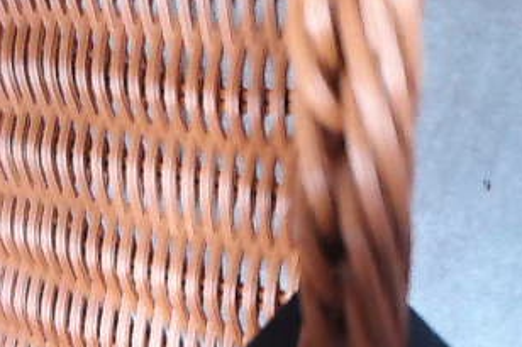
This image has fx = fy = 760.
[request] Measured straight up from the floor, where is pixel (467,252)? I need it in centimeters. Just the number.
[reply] 0.0
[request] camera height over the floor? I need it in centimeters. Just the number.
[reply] 34.0
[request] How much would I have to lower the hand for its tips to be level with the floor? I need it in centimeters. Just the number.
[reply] 20.9
